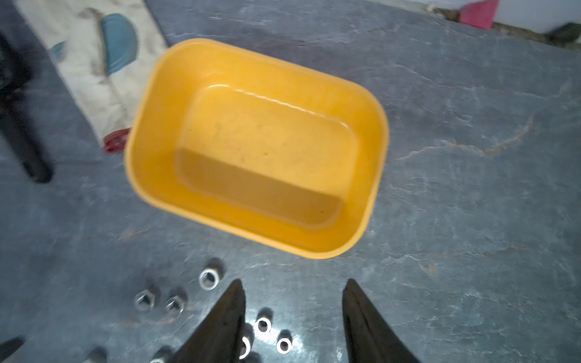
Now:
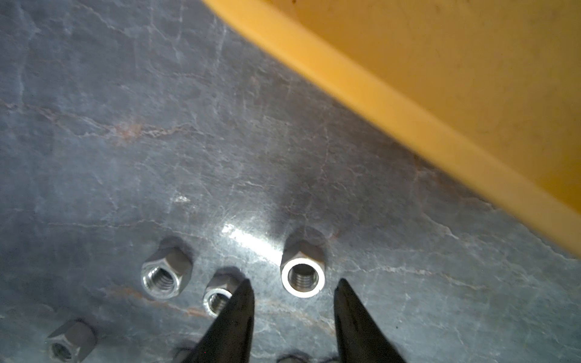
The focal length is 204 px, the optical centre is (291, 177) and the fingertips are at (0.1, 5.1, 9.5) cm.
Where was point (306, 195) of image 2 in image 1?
[207, 242]
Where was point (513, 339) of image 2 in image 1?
[317, 287]
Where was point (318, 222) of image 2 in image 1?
[215, 253]
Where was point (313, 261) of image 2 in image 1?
[212, 270]
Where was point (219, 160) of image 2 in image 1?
[169, 236]
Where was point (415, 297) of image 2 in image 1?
[266, 278]
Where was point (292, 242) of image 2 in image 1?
[205, 265]
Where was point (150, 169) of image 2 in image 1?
[138, 248]
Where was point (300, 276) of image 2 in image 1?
[208, 280]
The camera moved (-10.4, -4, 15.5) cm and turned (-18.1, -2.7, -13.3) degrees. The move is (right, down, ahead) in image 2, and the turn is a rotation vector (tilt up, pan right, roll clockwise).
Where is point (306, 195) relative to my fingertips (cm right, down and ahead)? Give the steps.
Same point in image 1: (207, 242)
Lens distortion: small
Corrected for the turn = (207, 242) rotated by (18.1, 2.7, 13.3) degrees = (216, 157)
Disparity in x = 216 - 306 = -90 px
Pixels from centre = 216 - 291 = -75 px
Depth = (focal length * move right - pixels from centre * move ahead) / disparity = (204 * (-10.4) - (-75) * 15.5) / (-90) = (-2121.6 - (-1162.5)) / (-90) = -959.1 / (-90) = 10.7 cm
Right of the camera = (x - centre x) * depth / focal length = (306 - 291) * 10.7 / 204 = 0.8 cm
Down from the camera = (y - centre y) * depth / focal length = (195 - 177) * 10.7 / 204 = 0.9 cm
Offset = (right, down, depth) - fingertips = (0.8, 0.9, 10.7) - (0.1, 5.1, 9.5) = (0.7, -4.2, 1.2) cm
Would closing now pinch that exact spot? no
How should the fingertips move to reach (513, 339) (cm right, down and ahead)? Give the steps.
Same point in image 1: (317, 287)
Lens distortion: small
Corrected for the turn = (317, 287) rotated by (18.1, 2.7, 13.3) degrees = (307, 218)
Disparity in x = 307 - 513 = -206 px
Pixels from centre = 307 - 291 = 16 px
Depth = (focal length * move right - pixels from centre * move ahead) / disparity = (204 * (-10.4) - 16 * 15.5) / (-206) = (-2121.6 - 248) / (-206) = -2369.6 / (-206) = 11.5 cm
Right of the camera: about 12.6 cm
Down from the camera: about 8.6 cm
Offset = (right, down, depth) - fingertips = (12.6, 8.6, 11.5) - (0.1, 5.1, 9.5) = (12.5, 3.5, 2.0) cm
Would closing now pinch that exact spot? no
